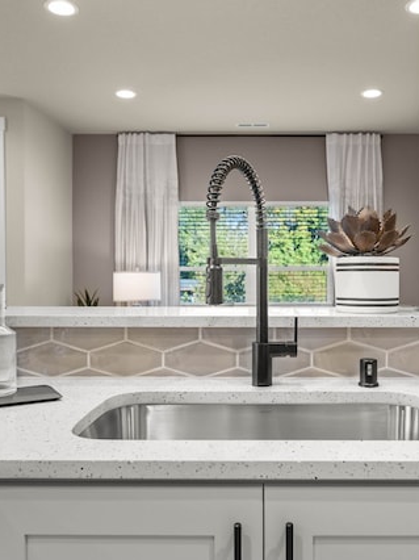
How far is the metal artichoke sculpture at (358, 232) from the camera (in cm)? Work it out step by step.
Opposite edges: (317, 233), (408, 230)
True size ≈ 21.8 cm
Size in the image = √((408 − 317)² + (233 − 230)²) = 91 px
Focal length ≈ 570 px
Depth = focal length × true size / size in the image = 570 × 21.8 / 91 = 136.5 cm
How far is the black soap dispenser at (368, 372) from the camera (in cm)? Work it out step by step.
Opposite edges: (368, 357), (368, 387)
True size ≈ 6.6 cm
Size in the image = 387 − 357 = 30 px
Depth = focal length × true size / size in the image = 570 × 6.6 / 30 = 125.4 cm
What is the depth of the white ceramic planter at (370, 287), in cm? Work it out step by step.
Opposite edges: (333, 283), (400, 283)
True size ≈ 16.0 cm
Size in the image = 400 − 333 = 67 px
Depth = focal length × true size / size in the image = 570 × 16.0 / 67 = 136.1 cm
